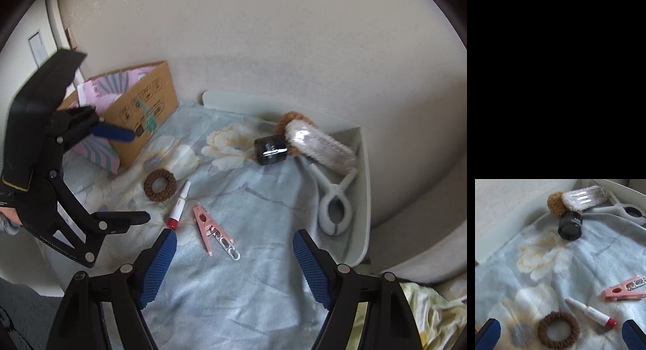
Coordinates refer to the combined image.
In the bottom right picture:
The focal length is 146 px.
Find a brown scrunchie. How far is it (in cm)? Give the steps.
Pixel: (543, 332)
Opposite edges: (537, 330), (579, 330)
Apparent span = 579 - 537 = 42 px
Physical span ~ 5.4 cm
Distance from the camera = focal length * physical span / apparent span = 146 * 5.4 / 42 = 18.8 cm
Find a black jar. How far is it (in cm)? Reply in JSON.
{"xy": [570, 225], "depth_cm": 22.2}
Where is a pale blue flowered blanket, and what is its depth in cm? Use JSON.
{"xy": [645, 247], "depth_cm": 22.0}
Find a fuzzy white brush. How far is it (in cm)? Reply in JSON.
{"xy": [583, 198], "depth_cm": 23.2}
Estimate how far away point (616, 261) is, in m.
0.222
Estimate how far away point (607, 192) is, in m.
0.247
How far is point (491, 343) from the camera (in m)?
0.090
